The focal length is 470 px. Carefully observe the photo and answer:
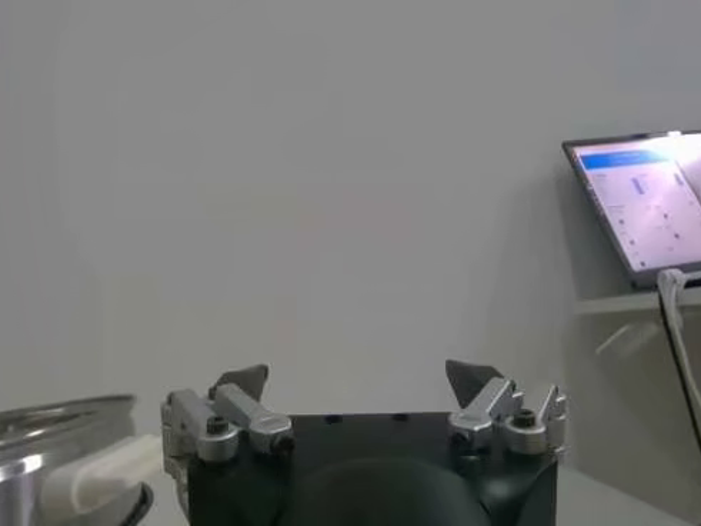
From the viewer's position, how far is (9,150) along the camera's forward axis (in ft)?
1.972

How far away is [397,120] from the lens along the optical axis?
2.259 feet

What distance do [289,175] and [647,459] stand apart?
0.660m

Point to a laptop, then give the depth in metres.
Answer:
(681, 193), 0.686 metres

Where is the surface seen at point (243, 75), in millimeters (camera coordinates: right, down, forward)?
(-149, -261, 655)

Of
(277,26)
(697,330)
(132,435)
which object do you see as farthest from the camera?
(277,26)

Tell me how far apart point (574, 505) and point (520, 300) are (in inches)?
10.72

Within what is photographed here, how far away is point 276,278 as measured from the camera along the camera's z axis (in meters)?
0.633

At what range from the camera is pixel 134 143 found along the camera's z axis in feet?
2.036

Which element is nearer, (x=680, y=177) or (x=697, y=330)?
(x=697, y=330)

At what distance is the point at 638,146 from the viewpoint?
0.712 metres

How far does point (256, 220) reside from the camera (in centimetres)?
63.9

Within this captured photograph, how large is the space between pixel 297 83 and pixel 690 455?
78.7 centimetres

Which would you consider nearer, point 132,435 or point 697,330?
point 132,435

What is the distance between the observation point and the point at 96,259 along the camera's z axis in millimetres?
610

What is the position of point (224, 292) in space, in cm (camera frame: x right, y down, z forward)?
(-16.8, 3.9, 62.5)

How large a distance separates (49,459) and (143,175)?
452mm

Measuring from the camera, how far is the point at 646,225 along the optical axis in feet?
2.142
